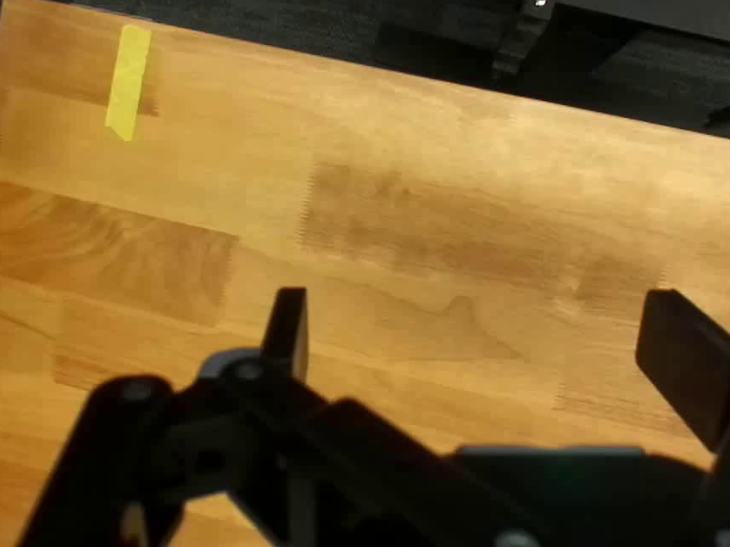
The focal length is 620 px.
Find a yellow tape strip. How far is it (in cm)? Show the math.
Position in the image: (127, 83)
Endpoints: (117, 135), (137, 25)
Size in the image = √((137 − 117)² + (135 − 25)²) = 112 px
Actual size ≈ 8.6 cm
Distance = focal length × actual size ÷ size in the image = 620 × 8.6 ÷ 112 = 47.6 cm
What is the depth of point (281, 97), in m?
0.47
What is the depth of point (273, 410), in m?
0.10
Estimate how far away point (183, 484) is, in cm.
11.2
